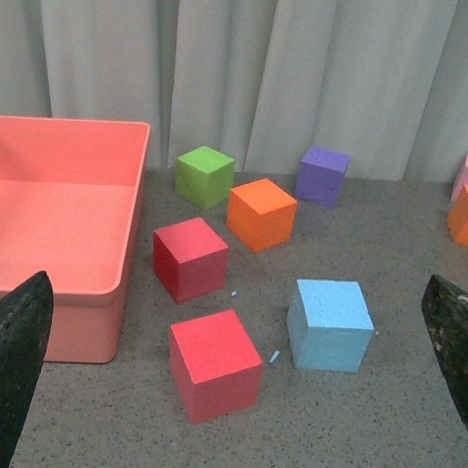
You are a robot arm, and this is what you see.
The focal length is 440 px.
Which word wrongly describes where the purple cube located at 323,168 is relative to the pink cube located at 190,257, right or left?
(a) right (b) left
b
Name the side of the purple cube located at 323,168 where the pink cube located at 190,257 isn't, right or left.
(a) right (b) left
a
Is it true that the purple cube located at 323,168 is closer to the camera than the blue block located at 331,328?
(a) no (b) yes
a
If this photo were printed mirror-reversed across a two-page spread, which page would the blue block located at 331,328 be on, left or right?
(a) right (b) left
b
